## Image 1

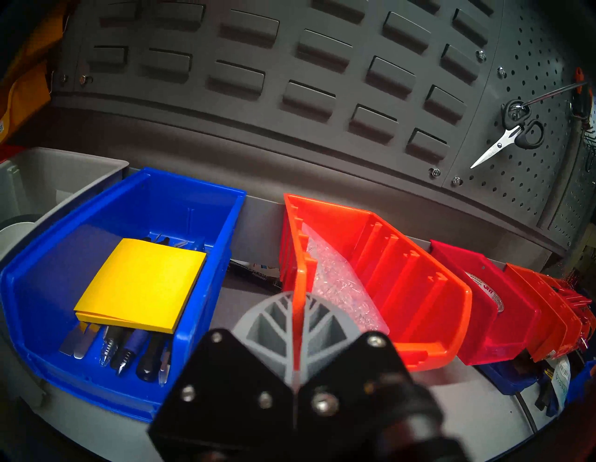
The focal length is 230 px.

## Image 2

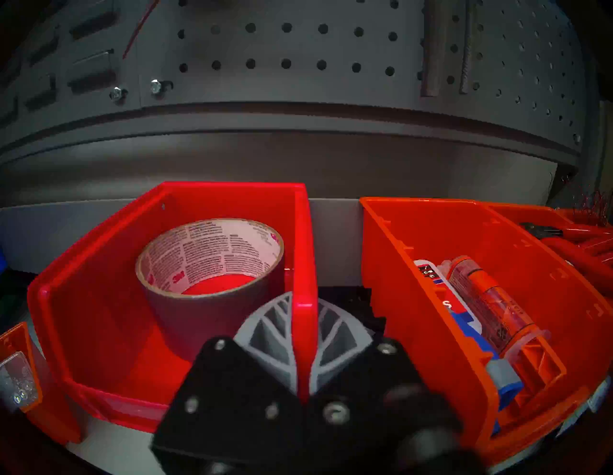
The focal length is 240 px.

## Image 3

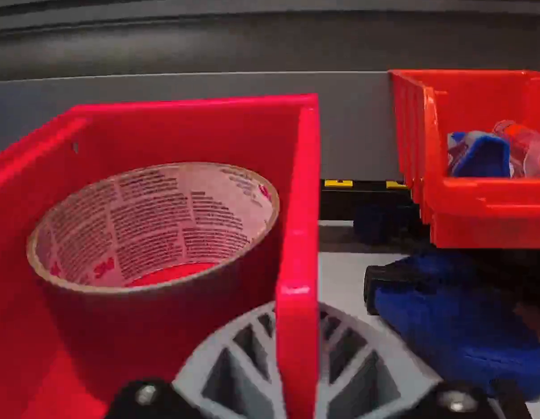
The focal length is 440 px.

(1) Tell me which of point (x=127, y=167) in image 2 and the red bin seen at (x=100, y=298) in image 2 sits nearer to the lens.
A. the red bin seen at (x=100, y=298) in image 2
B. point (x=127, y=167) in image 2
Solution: A
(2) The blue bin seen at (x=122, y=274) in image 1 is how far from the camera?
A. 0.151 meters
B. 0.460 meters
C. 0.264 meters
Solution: A
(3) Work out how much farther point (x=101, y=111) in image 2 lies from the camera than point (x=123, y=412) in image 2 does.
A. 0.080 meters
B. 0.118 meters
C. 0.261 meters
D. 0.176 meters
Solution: A
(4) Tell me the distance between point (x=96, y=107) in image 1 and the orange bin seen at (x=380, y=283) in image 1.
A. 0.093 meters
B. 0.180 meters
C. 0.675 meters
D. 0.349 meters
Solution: D
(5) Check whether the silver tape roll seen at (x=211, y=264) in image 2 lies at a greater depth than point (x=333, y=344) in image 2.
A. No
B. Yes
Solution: B
